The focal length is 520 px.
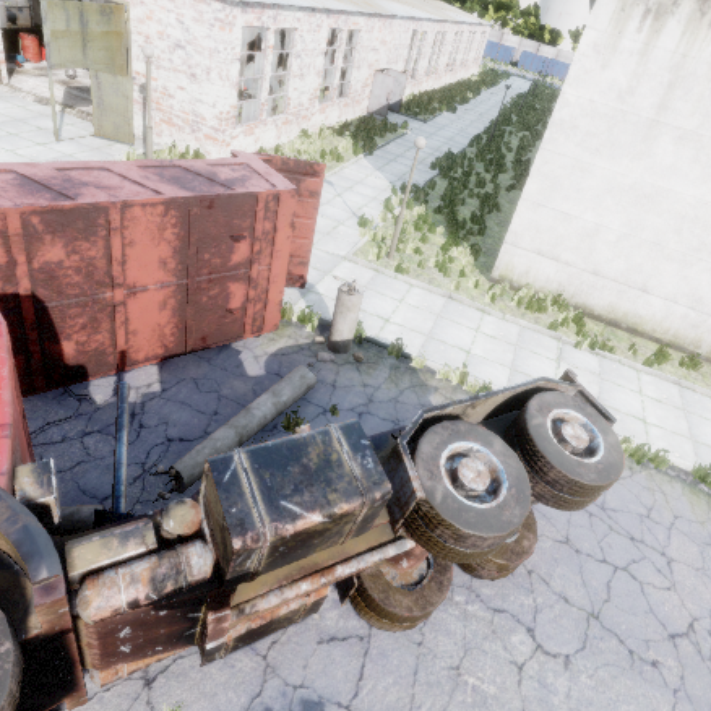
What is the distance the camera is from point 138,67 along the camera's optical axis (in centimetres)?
1656

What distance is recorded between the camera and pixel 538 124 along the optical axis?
117ft

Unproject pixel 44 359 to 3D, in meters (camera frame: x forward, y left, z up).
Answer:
(8.23, 4.59, -0.01)

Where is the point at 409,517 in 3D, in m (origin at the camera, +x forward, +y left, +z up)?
(5.22, -0.55, -1.55)

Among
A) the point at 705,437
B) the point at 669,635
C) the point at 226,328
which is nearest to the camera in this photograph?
the point at 669,635

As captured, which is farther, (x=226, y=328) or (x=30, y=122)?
(x=30, y=122)

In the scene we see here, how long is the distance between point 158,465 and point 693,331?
42.8 feet

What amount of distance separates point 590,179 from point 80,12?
14.9m

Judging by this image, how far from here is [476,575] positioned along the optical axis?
738 centimetres

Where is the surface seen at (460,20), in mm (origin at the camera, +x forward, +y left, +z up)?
(38471, -8393, 26855)

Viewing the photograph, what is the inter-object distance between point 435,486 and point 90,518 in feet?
14.4

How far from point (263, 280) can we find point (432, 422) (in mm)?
5180

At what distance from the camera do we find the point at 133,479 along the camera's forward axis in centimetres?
771

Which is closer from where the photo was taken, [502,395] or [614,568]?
[502,395]

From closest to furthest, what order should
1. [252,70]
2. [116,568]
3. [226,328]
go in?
[116,568] < [226,328] < [252,70]

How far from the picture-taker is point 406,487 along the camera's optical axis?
5047 millimetres

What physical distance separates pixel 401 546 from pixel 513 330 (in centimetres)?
807

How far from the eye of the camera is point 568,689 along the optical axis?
6.51 meters

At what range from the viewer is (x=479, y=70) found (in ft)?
178

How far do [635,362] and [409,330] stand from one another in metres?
5.73

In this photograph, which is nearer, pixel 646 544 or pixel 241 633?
pixel 241 633

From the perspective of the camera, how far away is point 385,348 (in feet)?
36.4

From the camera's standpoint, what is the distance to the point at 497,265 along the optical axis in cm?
1419
